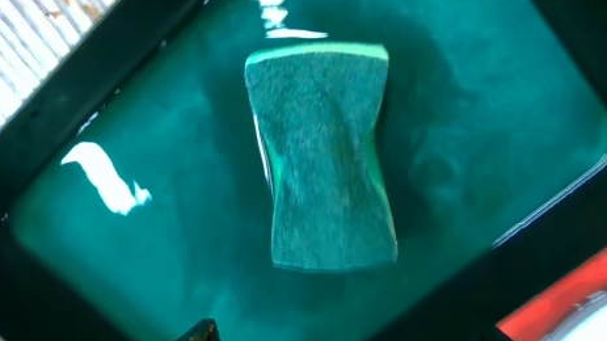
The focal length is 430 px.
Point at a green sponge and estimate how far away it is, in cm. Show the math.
Pixel: (313, 83)
Edges: (315, 44), (326, 271)
Apparent span = √((326 - 315)² + (271 - 44)²) = 227 px
Actual span ≈ 8.9 cm
Depth = focal length · actual span / apparent span = 430 · 8.9 / 227 = 16.9 cm
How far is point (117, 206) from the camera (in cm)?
20.2
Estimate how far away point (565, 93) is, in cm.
18.7
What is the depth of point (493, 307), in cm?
18.4
